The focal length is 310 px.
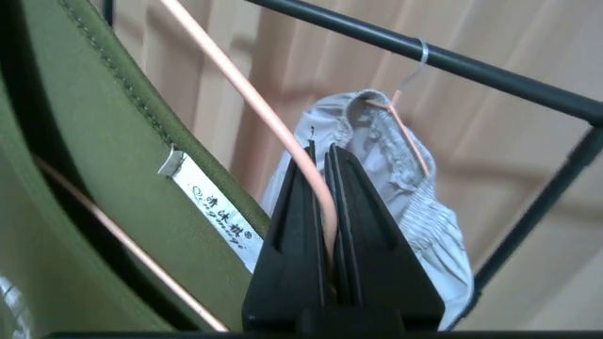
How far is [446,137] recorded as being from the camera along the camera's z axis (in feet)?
1.854

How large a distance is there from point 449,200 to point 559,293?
0.955ft

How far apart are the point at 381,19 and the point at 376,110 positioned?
0.204m

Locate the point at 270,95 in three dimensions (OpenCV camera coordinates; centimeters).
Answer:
(-6.3, -15.8, 64.8)

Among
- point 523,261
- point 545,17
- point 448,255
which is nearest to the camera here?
point 448,255

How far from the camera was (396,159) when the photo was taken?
0.394m

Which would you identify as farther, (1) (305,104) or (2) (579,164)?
(1) (305,104)

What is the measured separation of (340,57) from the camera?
0.554m

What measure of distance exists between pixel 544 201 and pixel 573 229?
0.272m

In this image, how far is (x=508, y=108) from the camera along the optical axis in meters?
0.501

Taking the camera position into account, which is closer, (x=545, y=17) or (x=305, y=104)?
(x=545, y=17)

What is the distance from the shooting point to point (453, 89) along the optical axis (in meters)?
0.521

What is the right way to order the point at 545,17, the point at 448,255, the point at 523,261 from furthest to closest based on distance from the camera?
the point at 523,261 → the point at 545,17 → the point at 448,255

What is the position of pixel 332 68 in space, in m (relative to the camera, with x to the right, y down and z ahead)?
(0.058, -0.190, 0.567)

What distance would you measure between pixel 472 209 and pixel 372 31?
1.337 feet

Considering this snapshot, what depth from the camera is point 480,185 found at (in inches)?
22.01

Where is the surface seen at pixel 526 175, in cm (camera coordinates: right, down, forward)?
(38.0, 0.8, 51.4)

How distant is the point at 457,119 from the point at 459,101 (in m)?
0.033

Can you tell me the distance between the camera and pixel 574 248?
0.559 meters

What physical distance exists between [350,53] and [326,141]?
0.603ft

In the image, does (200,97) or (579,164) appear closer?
(579,164)

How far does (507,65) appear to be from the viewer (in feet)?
1.602

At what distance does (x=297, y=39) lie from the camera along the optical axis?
0.566 m
